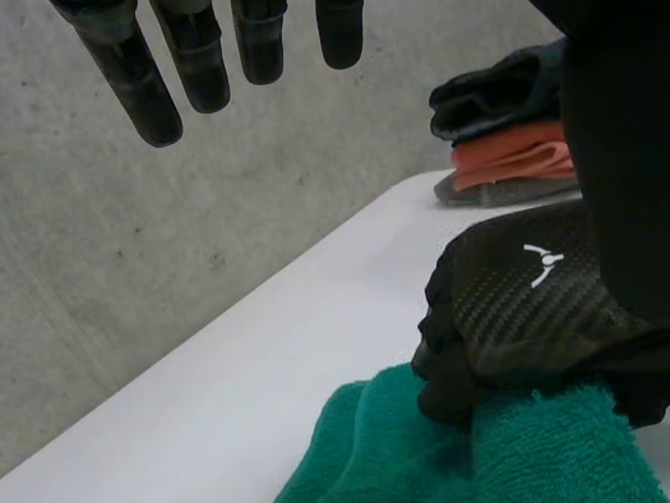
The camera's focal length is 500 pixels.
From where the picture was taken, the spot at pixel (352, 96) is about 0.92 m away.
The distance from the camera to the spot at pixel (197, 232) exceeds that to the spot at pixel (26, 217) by 0.13 m.
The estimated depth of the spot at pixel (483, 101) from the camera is 0.58 m.
